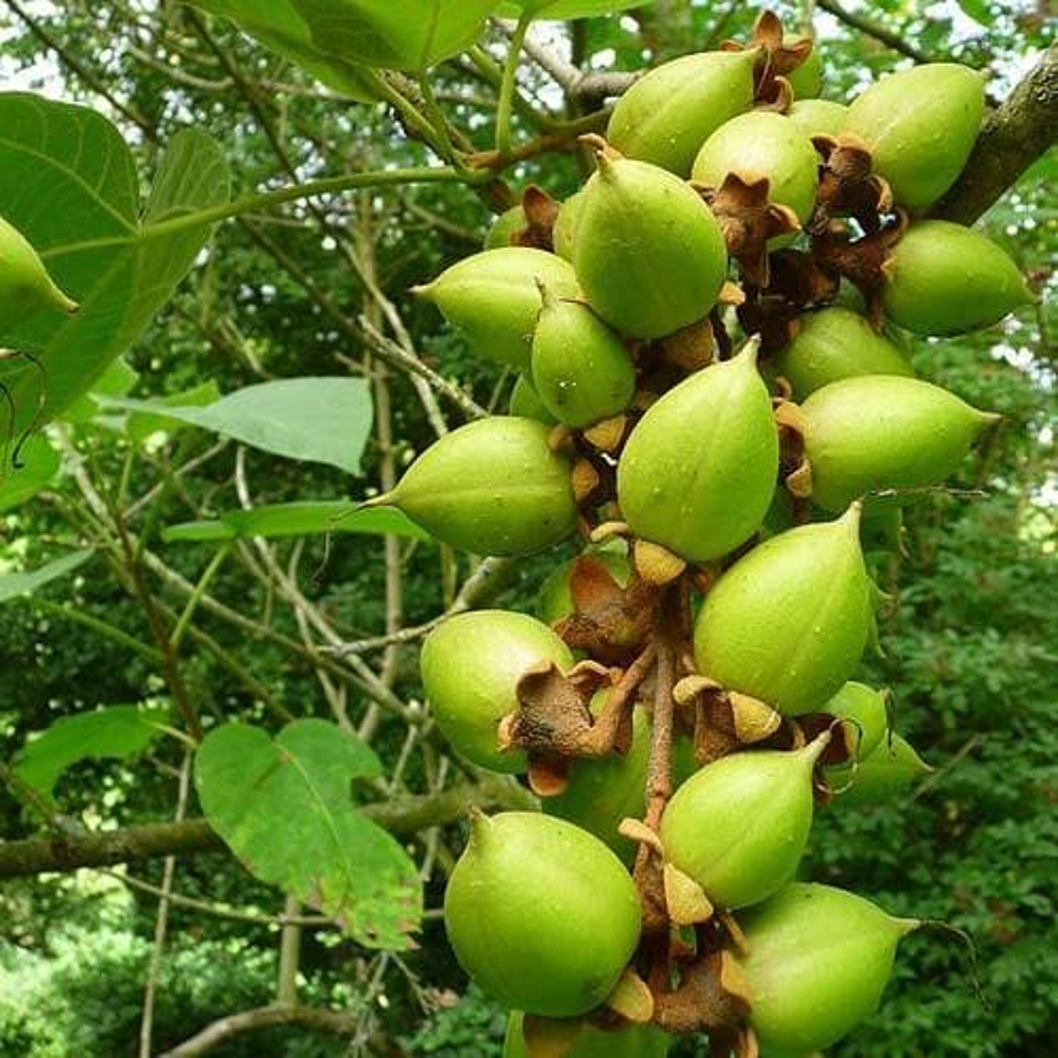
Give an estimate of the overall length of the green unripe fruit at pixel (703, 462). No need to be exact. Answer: It comes to about 4cm.
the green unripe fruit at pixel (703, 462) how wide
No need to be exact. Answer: 3cm wide.
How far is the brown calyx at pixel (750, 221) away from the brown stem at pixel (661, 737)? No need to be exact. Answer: I get 11cm.
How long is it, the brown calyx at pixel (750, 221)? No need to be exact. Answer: It's about 2cm long.
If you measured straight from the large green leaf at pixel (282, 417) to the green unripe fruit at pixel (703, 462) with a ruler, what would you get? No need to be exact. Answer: Looks like 40cm.
